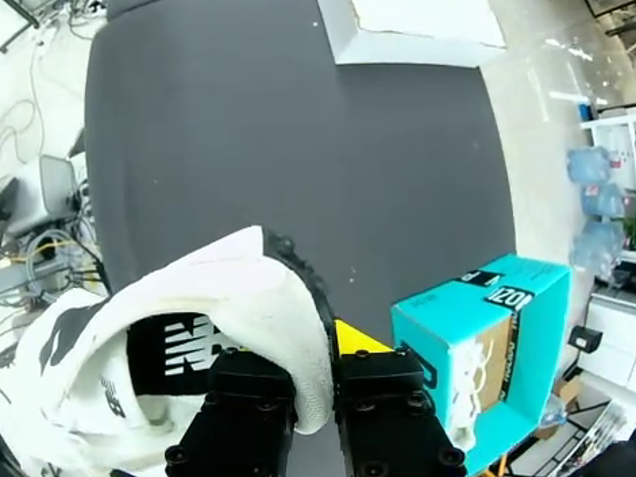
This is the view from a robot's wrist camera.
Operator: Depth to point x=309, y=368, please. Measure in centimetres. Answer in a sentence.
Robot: Point x=309, y=368 lies at roughly 8.2cm from the camera.
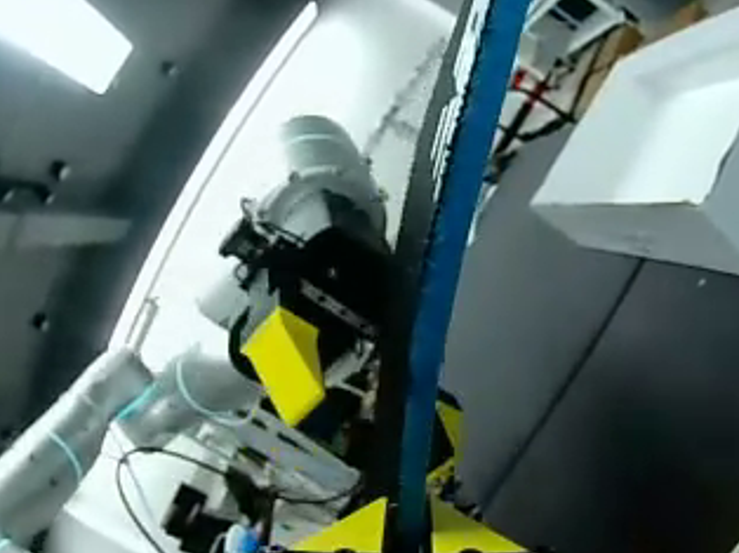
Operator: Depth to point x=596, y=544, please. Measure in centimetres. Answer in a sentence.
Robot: Point x=596, y=544 lies at roughly 34.8cm from the camera.
